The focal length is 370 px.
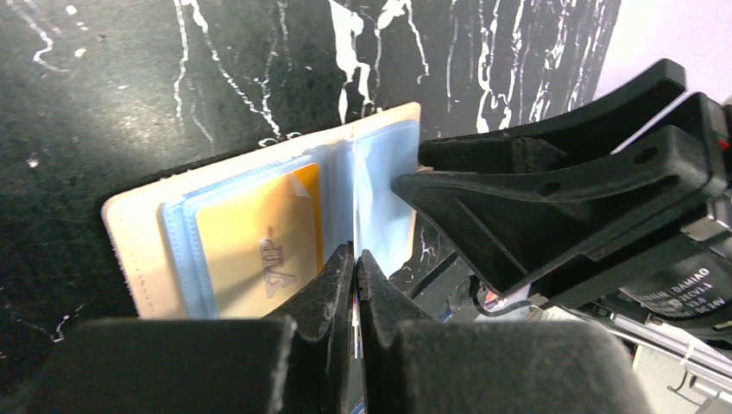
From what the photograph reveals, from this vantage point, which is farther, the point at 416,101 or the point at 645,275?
the point at 416,101

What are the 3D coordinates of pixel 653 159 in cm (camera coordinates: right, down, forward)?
(9.3, -1.6, 11.7)

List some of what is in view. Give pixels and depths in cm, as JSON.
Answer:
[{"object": "orange-gold VIP card", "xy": [259, 232], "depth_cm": 14.5}]

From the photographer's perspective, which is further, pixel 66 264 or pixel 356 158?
pixel 356 158

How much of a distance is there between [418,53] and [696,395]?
829 mm

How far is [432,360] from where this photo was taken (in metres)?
0.031

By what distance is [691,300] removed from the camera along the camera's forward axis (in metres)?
0.148

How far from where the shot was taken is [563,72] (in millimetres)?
397

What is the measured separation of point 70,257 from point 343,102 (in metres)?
0.113

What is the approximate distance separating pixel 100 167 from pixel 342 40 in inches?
3.94

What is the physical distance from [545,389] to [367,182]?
0.159 metres

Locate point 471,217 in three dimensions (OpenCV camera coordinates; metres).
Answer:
(0.054, 0.003, 0.179)

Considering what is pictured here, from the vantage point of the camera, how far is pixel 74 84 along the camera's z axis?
9.2 cm

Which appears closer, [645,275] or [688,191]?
[688,191]

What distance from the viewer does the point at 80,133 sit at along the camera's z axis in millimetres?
96

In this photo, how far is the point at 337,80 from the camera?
0.518ft

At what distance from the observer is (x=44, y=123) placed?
9.0cm

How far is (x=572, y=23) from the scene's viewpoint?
1.210 feet
